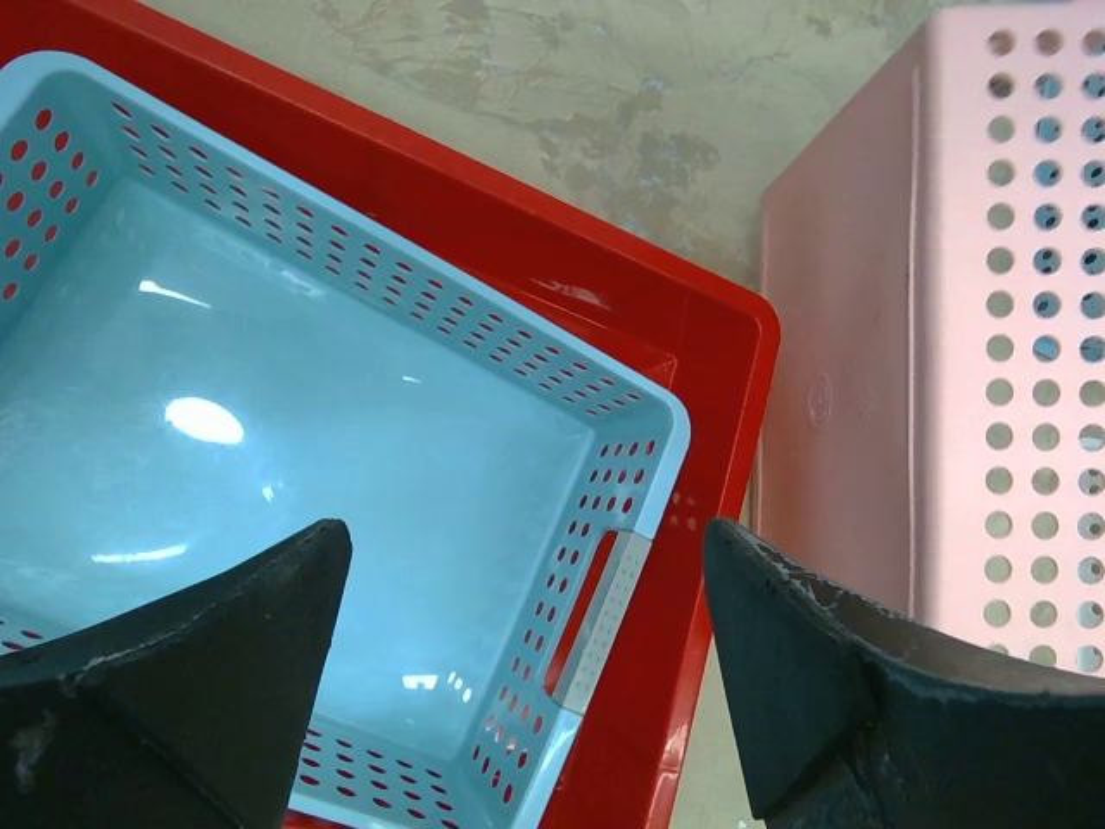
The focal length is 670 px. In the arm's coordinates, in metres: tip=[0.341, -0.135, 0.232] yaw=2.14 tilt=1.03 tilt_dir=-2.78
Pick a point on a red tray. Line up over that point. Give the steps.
Red tray: pixel (696, 332)
Spot straight below the gripper: (405, 534)
Gap right in the image ≈ 0.148 m
Gap up in the image ≈ 0.108 m
Image right, in the arm's axes = (cos(yaw), sin(yaw)) = (cos(2.14), sin(2.14)) = (-0.539, 0.842)
Image up, in the arm's axes = (-sin(yaw), cos(yaw)) = (-0.842, -0.539)
Move = gap right × image right + gap up × image up = 0.148 × (-0.539, 0.842) + 0.108 × (-0.842, -0.539) = (-0.171, 0.066) m
Target = tip + move = (0.341, -0.135) + (-0.171, 0.066) = (0.170, -0.069) m
Distance to move = √((-0.171)² + 0.066²) = 0.183 m
Lined up before moving (within 0.02 m)? 0.183 ≥ 0.02, so no
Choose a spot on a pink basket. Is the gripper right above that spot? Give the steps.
Pink basket: pixel (934, 232)
Spot straight below the gripper: (405, 534)
Gap right in the image ≈ 0.173 m
Gap up in the image ≈ 0.113 m
Image right, in the arm's axes = (cos(yaw), sin(yaw)) = (cos(2.14), sin(2.14)) = (-0.539, 0.842)
Image up, in the arm's axes = (-sin(yaw), cos(yaw)) = (-0.842, -0.539)
Move = gap right × image right + gap up × image up = 0.173 × (-0.539, 0.842) + 0.113 × (-0.842, -0.539) = (-0.188, 0.085) m
Target = tip + move = (0.341, -0.135) + (-0.188, 0.085) = (0.153, -0.050) m
Distance to move = √((-0.188)² + 0.085²) = 0.206 m
Lined up (within 0.02 m)? 0.206 ≥ 0.02, so no
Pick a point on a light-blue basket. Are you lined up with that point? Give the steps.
Light-blue basket: pixel (239, 363)
Spot straight below the gripper: (405, 534)
Gap right in the image ≈ -0.085 m
Gap up in the image ≈ 0.083 m
Image right, in the arm's axes = (cos(yaw), sin(yaw)) = (cos(2.14), sin(2.14)) = (-0.539, 0.842)
Image up, in the arm's axes = (-sin(yaw), cos(yaw)) = (-0.842, -0.539)
Move = gap right × image right + gap up × image up = -0.085 × (-0.539, 0.842) + 0.083 × (-0.842, -0.539) = (-0.024, -0.116) m
Target = tip + move = (0.341, -0.135) + (-0.024, -0.116) = (0.317, -0.251) m
Distance to move = √((-0.024)² + (-0.116)²) = 0.118 m
Lined up (within 0.02 m)? 0.118 ≥ 0.02, so no
